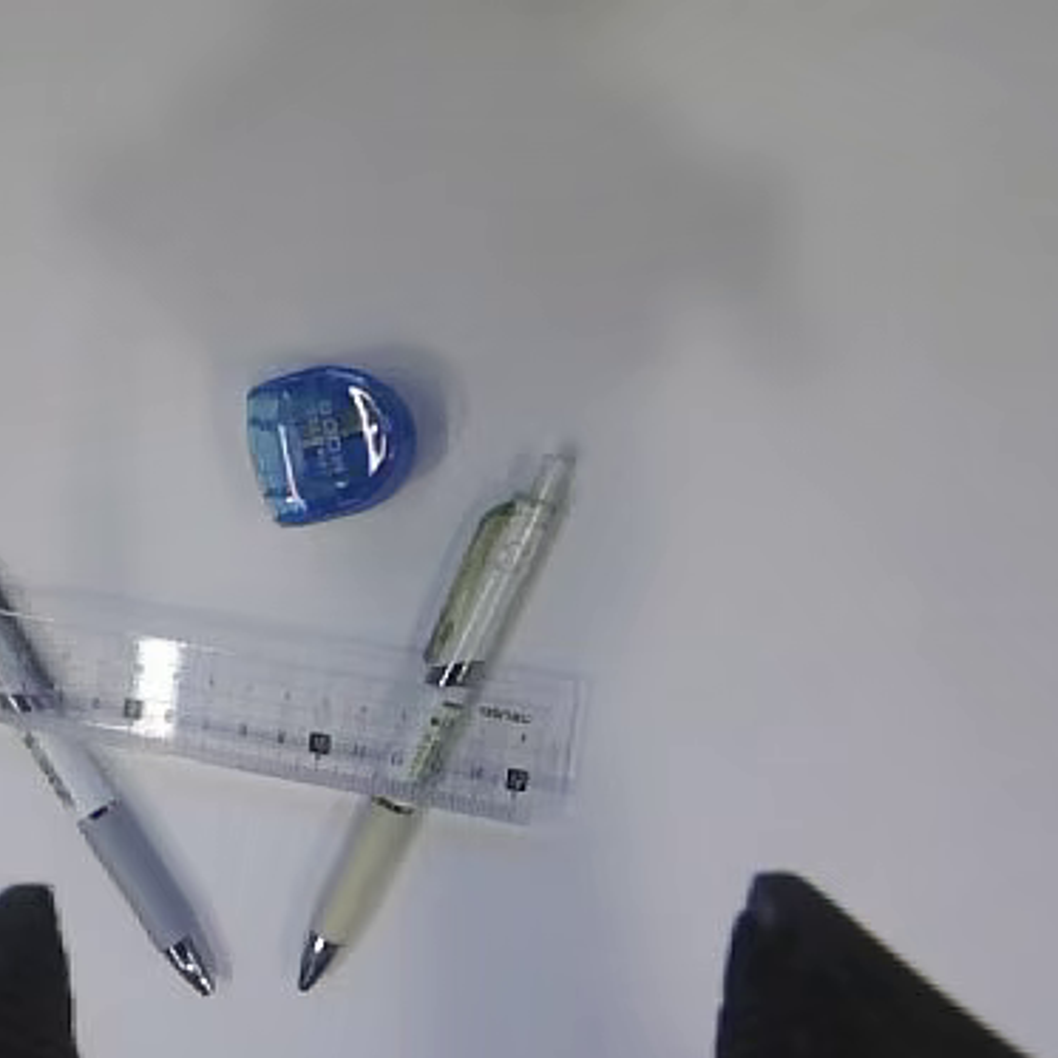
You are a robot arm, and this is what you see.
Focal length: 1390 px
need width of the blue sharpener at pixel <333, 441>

roughly 4.1 cm

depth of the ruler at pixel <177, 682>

The depth is 36.6 cm.

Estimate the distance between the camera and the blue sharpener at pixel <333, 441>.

Its depth is about 33.8 cm.

